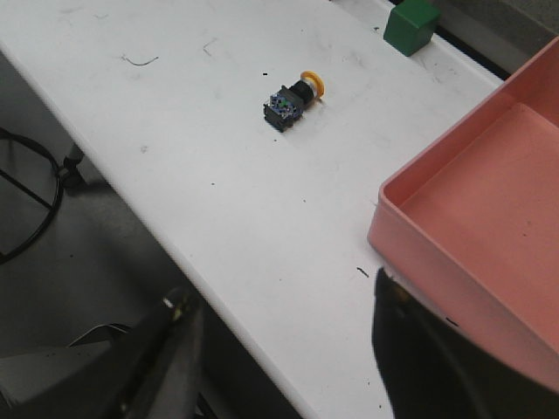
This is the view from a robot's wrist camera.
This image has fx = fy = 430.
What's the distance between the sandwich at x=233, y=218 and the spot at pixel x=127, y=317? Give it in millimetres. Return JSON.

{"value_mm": null}

Can you tell me whether the spot at pixel x=545, y=176 or the spot at pixel x=141, y=42 is closer to the camera? Return JSON.

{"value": "spot at pixel x=545, y=176"}

Tell me which of the spot at pixel x=270, y=22 and the button is more distant from the lens. Return JSON.

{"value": "spot at pixel x=270, y=22"}

